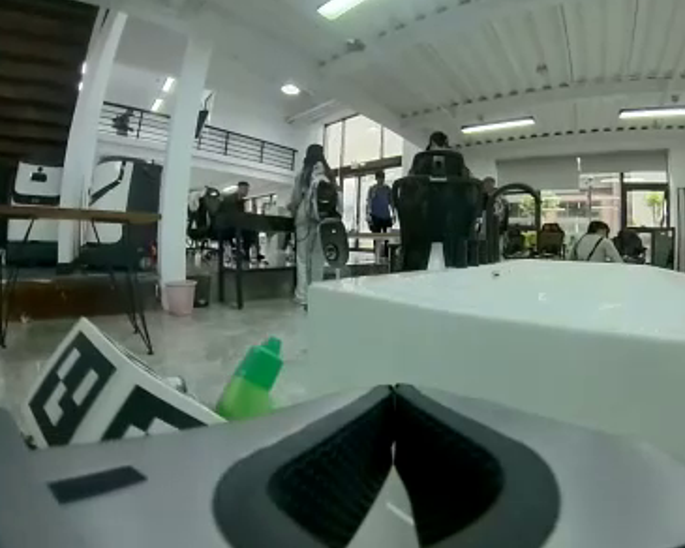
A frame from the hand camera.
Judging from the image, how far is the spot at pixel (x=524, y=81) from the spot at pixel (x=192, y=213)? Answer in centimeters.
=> Approximately 599 cm.
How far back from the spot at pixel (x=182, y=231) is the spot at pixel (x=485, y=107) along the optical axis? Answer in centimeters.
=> Approximately 104 cm.
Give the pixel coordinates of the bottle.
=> (x=250, y=381)
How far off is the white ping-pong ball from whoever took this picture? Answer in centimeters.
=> I can't answer that: there isn't a white ping-pong ball in the photo.
